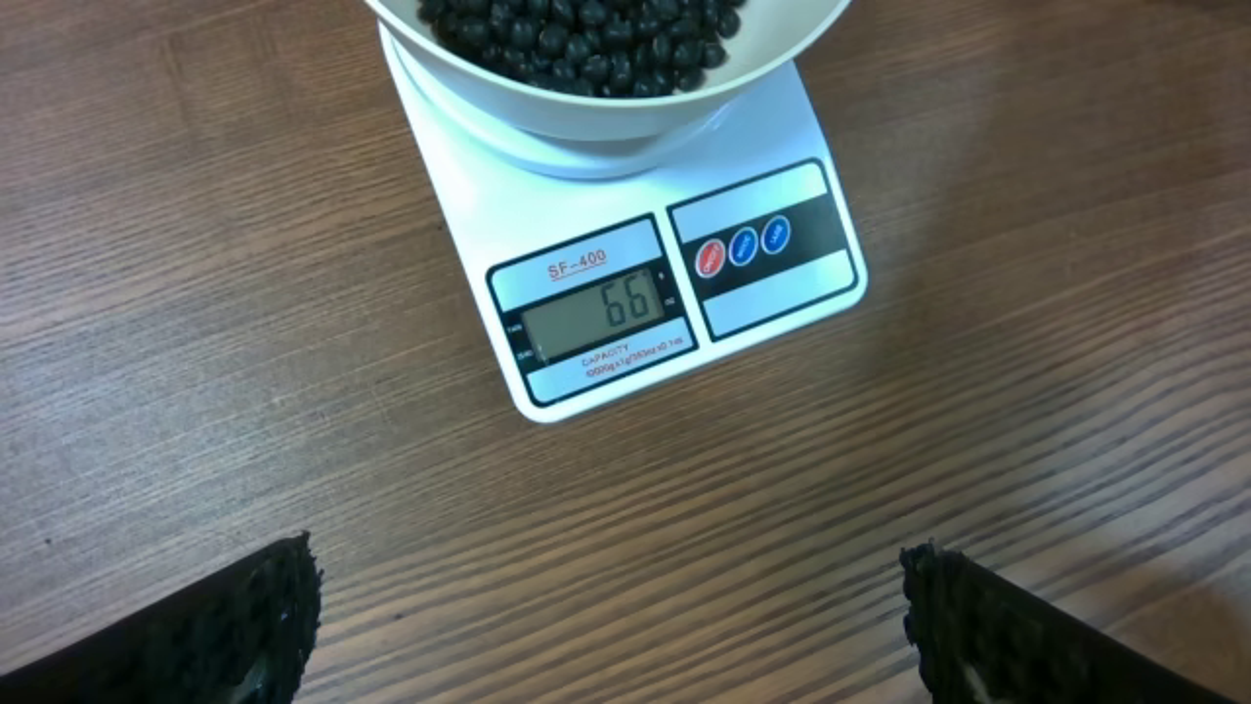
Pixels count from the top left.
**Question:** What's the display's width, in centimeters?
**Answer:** 2.0

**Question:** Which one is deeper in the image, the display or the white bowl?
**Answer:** display

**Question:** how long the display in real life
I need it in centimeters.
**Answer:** 5.1

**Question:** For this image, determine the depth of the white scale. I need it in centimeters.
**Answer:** 24.2

